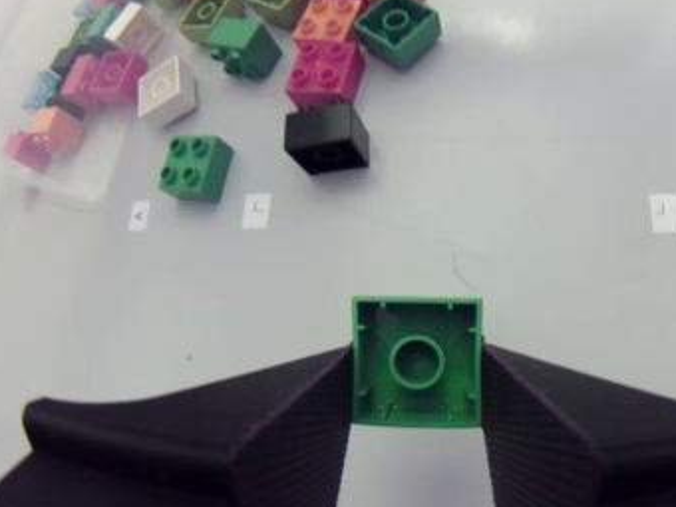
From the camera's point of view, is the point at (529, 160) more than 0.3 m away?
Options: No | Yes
No
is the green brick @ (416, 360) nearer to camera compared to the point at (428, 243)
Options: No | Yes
Yes
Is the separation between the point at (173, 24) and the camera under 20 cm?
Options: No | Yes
No
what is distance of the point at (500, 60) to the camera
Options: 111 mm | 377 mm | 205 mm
205 mm
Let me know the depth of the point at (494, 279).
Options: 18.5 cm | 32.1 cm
18.5 cm
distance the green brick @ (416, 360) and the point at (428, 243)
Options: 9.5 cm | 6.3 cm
9.5 cm
